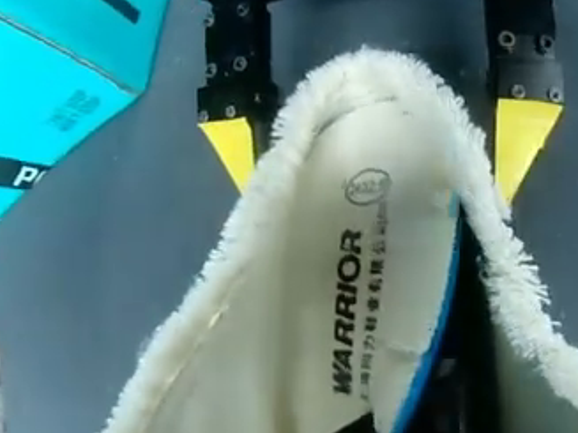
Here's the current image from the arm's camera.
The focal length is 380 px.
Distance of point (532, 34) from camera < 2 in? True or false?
false
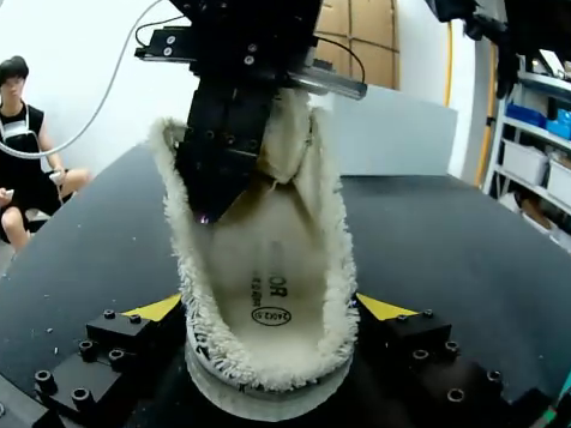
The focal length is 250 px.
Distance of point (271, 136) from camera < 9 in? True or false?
true
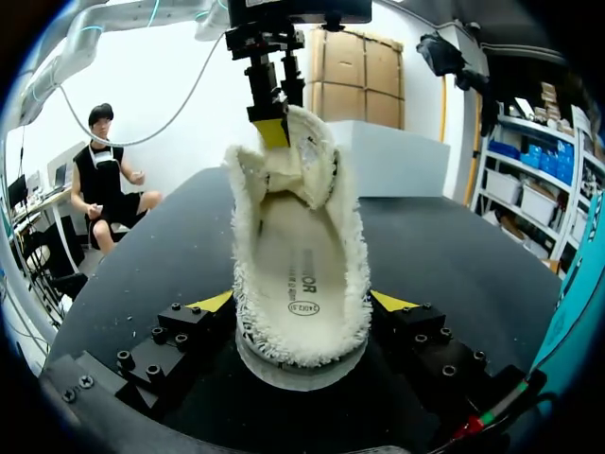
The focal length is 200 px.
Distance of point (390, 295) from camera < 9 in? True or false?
true
